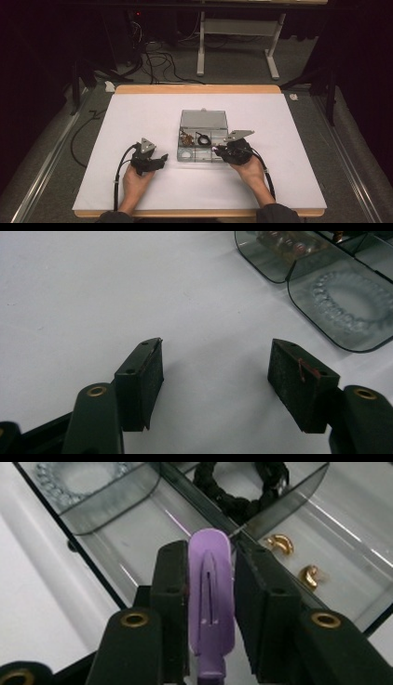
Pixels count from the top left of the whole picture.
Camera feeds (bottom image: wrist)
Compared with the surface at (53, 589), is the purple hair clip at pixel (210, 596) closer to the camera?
yes
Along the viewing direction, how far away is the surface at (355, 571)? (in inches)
Approximately 6.2 inches.
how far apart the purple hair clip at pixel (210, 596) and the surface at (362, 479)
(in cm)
Close to 14.0 centimetres.
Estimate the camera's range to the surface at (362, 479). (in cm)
18.3 centimetres or so.
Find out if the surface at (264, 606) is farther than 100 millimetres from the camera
no
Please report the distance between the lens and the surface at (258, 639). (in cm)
7.5 centimetres from the camera.
